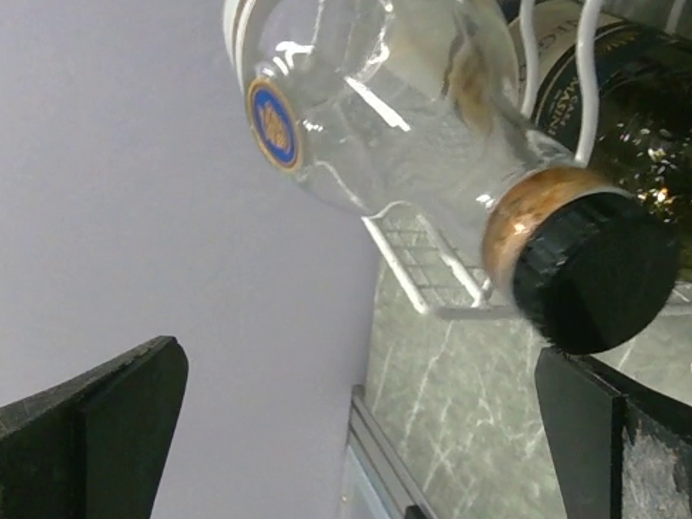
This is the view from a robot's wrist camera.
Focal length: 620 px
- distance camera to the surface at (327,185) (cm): 19
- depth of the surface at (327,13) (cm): 17
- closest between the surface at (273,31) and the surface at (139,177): surface at (273,31)
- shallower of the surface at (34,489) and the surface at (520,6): surface at (34,489)
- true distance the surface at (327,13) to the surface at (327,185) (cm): 5
